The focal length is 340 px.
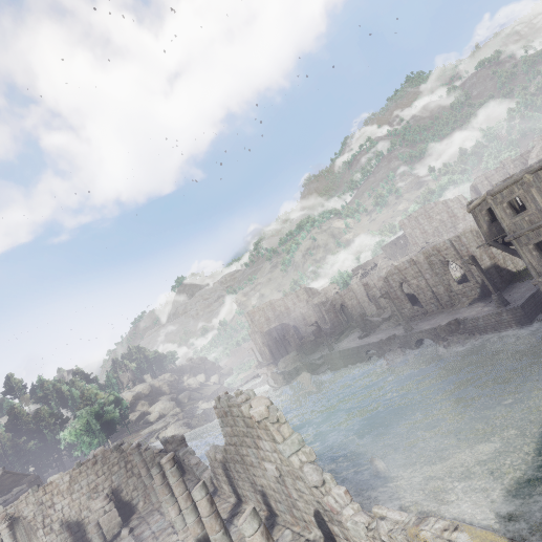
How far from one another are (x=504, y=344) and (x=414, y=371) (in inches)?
295

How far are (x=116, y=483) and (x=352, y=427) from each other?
680 inches

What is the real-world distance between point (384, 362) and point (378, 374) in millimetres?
2719

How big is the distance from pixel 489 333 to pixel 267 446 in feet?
81.4

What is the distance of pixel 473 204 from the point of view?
2316 centimetres

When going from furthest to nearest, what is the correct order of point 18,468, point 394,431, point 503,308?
point 18,468 > point 503,308 > point 394,431

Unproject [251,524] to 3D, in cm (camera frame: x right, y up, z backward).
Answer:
(-43, -541, -719)

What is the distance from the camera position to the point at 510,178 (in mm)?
19415

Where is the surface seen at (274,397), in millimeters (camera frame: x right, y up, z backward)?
(409, -18764, -49643)

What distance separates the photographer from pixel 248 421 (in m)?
12.0

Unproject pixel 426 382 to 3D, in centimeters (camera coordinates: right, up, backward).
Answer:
(1226, -884, -2697)

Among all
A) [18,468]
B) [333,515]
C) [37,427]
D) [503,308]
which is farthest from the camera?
[37,427]

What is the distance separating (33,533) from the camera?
19839 millimetres

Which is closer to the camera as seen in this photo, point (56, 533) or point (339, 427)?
point (56, 533)

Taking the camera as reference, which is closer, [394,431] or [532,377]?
[532,377]

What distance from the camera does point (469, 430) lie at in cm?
1833

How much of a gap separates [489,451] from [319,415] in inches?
729

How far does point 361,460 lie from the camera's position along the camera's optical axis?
2096 cm

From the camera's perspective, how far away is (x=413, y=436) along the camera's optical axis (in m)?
20.6

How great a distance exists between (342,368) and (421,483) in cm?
2790

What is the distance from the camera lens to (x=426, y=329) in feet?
109

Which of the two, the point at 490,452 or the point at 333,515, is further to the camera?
the point at 490,452

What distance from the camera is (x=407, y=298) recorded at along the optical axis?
41.7m
